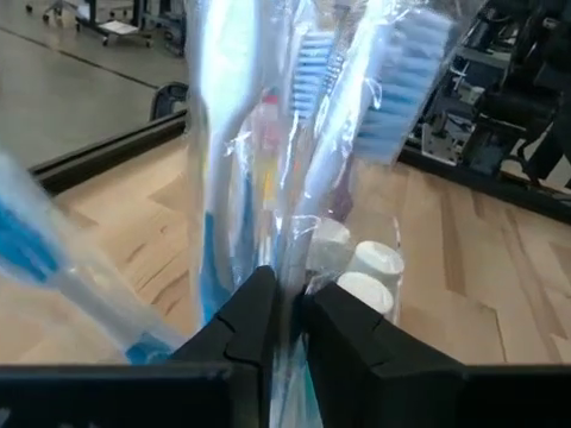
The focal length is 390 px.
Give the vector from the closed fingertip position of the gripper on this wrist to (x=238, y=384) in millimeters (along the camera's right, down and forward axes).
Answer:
(-5, -4, -73)

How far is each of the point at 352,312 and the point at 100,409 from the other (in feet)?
0.18

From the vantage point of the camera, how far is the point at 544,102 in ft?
1.53

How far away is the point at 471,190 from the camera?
62.0cm

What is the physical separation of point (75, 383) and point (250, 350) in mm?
32

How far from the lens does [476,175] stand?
1.974 ft

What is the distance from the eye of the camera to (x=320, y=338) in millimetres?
83

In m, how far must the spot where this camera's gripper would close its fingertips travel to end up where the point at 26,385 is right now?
0.08

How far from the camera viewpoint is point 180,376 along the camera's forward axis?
34mm

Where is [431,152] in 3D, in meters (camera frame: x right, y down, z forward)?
(0.223, -0.094, 0.615)

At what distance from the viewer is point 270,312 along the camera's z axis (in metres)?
0.08

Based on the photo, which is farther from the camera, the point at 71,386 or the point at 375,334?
the point at 375,334

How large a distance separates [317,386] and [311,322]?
0.01m

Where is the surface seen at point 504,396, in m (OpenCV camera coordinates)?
(0.020, 0.017, 0.037)

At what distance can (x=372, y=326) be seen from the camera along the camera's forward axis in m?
0.07

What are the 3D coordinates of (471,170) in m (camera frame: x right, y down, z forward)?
(0.278, -0.065, 0.604)

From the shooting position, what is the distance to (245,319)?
73 millimetres

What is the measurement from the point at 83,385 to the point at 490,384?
0.04 m

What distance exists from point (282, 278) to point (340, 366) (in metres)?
0.03

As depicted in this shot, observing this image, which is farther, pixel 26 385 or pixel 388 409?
pixel 388 409

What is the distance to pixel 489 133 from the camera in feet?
1.79

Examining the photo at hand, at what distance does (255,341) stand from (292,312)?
3.1cm

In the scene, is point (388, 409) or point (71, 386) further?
point (388, 409)
